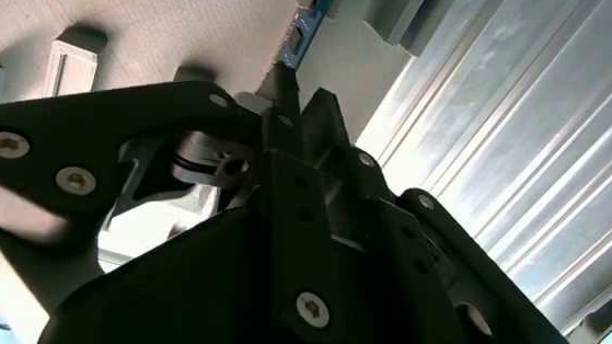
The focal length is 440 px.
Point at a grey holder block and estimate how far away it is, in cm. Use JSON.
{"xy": [78, 48], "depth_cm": 16.7}
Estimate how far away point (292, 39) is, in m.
0.166
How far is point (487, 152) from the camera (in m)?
0.221
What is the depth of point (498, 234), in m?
0.252
